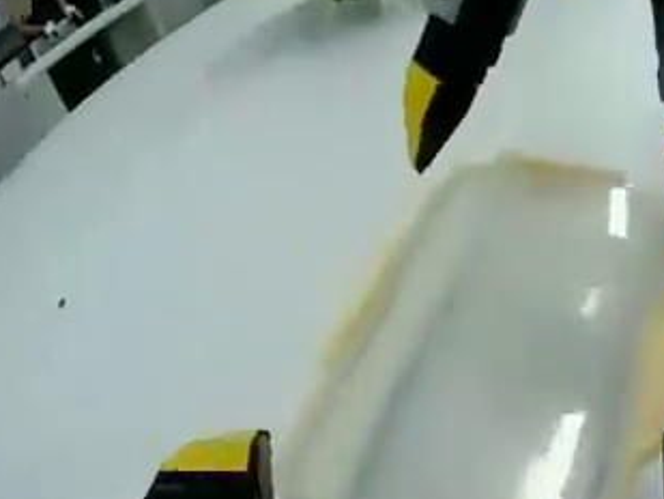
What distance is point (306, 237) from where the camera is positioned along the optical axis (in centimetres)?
31.6

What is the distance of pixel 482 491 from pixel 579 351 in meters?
0.08

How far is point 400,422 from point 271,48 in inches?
23.00

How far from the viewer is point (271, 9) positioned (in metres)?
0.83

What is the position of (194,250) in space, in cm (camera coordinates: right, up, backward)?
(-11.0, -0.2, -35.0)

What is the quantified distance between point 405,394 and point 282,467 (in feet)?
0.24

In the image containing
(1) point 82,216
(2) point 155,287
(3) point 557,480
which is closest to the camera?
(3) point 557,480

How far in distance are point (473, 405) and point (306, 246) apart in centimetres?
15.7

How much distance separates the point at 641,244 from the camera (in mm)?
215

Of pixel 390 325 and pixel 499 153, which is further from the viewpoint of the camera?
pixel 499 153

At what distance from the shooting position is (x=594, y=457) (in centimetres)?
15.8

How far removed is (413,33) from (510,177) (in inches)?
12.47

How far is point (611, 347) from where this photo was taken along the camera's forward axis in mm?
186

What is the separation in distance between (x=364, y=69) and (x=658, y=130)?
1.030 feet

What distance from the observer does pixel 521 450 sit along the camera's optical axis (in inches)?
6.86

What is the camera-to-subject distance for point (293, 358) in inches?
9.93

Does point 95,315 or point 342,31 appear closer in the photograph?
point 95,315

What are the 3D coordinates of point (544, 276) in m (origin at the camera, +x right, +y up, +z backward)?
(0.114, -0.016, -0.228)

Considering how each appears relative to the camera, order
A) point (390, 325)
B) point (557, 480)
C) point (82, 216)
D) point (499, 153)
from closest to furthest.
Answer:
point (557, 480), point (390, 325), point (499, 153), point (82, 216)

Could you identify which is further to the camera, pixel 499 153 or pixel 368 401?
pixel 499 153

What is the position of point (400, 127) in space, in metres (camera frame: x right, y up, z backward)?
(0.055, 0.101, -0.369)

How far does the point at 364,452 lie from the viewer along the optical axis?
0.20 meters

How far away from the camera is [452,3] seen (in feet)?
0.51
